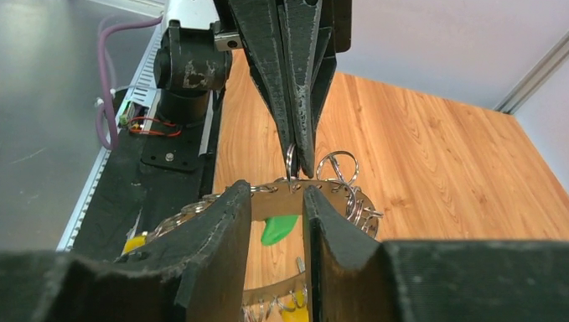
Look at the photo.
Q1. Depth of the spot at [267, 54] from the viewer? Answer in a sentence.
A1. The camera is separated from the spot at [267, 54] by 15.3cm.

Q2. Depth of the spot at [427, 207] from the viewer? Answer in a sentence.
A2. The camera is separated from the spot at [427, 207] by 56.5cm.

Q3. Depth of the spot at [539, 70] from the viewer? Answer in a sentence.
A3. The camera is separated from the spot at [539, 70] by 81.1cm.

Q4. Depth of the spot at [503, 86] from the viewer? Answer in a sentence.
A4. The camera is separated from the spot at [503, 86] by 86.1cm.

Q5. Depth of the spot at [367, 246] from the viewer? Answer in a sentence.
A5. The camera is separated from the spot at [367, 246] by 8.2cm.

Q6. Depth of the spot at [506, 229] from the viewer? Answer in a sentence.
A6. The camera is separated from the spot at [506, 229] by 58.9cm.

